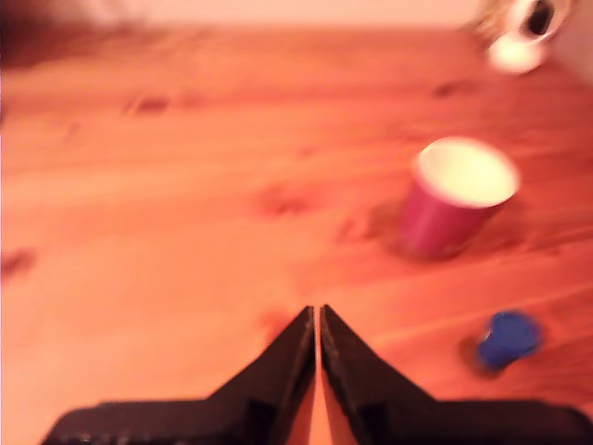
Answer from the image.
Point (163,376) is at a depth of 293 millimeters.
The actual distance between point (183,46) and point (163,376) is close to 506 millimeters.
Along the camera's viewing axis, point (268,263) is 372 millimeters out.
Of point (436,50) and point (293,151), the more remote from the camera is point (436,50).
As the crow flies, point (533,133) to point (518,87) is 136 millimeters.
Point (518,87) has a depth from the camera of 684 millimeters.
